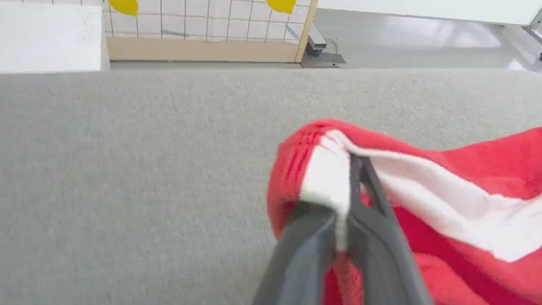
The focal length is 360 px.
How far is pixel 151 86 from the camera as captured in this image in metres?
0.352

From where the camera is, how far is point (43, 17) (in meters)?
0.728

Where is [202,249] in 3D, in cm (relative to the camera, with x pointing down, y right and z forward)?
(6.4, -4.4, 25.0)

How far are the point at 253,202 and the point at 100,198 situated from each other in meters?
0.102

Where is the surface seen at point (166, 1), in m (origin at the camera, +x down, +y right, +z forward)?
(-0.326, -0.224, 0.802)

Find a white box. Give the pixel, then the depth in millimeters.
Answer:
[22,38], 682 millimeters

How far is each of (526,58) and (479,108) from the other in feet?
4.349

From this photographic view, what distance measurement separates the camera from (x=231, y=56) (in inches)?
37.63

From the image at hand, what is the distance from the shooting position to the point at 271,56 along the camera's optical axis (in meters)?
0.987

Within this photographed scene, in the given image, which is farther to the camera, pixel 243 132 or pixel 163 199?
pixel 243 132

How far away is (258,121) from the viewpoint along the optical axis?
0.342 m

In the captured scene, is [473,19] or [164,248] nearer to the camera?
[164,248]

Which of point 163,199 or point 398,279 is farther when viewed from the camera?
point 163,199

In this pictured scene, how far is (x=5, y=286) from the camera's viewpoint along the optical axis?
22.0cm

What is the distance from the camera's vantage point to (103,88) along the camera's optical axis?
1.111ft

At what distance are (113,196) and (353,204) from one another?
222 millimetres

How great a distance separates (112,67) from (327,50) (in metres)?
0.589

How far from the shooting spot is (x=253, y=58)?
0.977m
